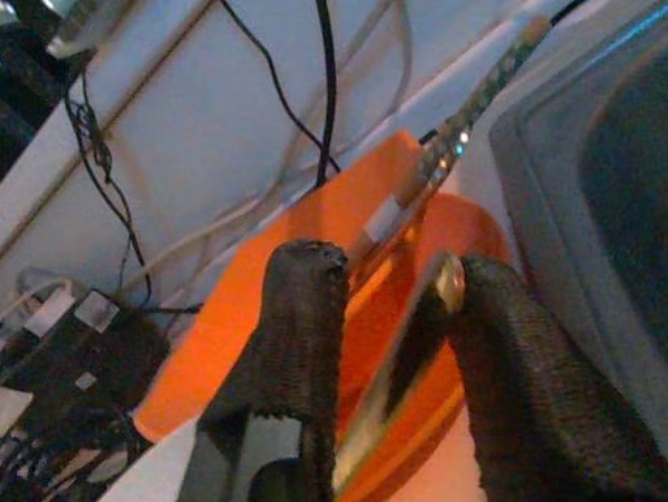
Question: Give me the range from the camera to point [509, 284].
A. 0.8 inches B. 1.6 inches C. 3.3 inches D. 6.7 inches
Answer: C

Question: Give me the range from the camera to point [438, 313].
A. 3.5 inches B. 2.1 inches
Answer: A

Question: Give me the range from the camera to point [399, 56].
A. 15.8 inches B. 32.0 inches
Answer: A

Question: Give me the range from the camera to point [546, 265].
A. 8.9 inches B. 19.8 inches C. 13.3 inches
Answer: A

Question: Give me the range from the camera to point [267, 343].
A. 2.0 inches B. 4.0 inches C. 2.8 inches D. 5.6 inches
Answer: C

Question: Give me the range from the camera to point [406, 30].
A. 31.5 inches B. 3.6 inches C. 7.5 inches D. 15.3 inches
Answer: D

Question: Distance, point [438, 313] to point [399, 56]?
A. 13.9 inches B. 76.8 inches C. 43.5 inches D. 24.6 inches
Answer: A

